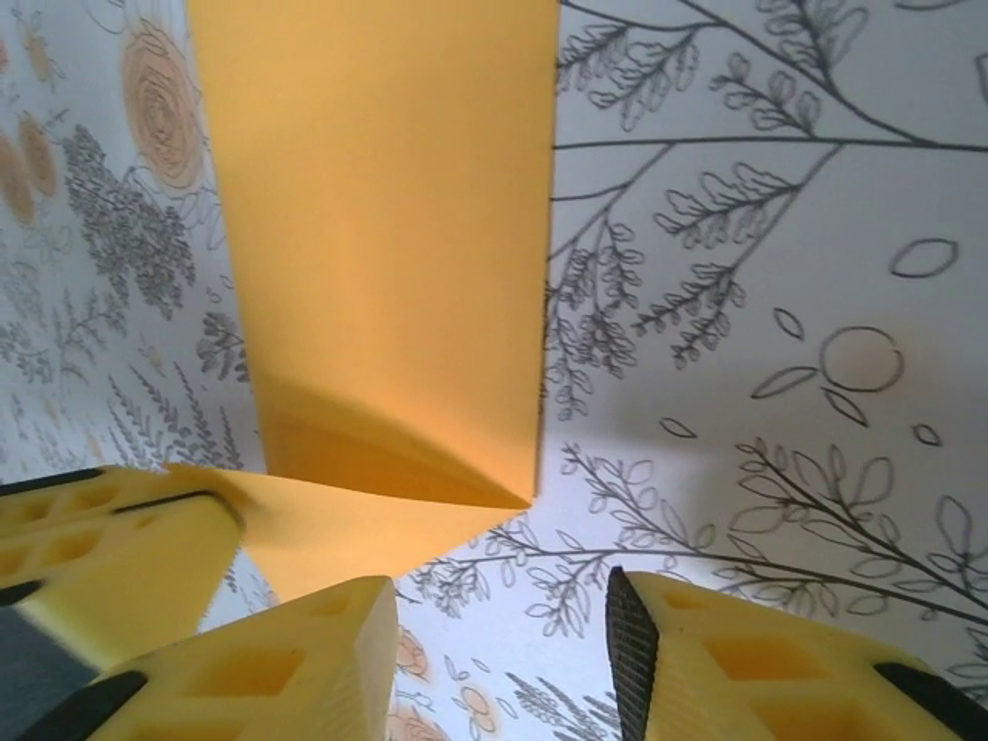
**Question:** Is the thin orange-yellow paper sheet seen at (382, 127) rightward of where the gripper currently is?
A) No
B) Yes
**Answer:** A

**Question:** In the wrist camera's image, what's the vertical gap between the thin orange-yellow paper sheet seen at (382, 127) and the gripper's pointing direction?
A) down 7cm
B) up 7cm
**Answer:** B

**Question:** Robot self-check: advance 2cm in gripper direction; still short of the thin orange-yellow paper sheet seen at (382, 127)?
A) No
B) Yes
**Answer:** B

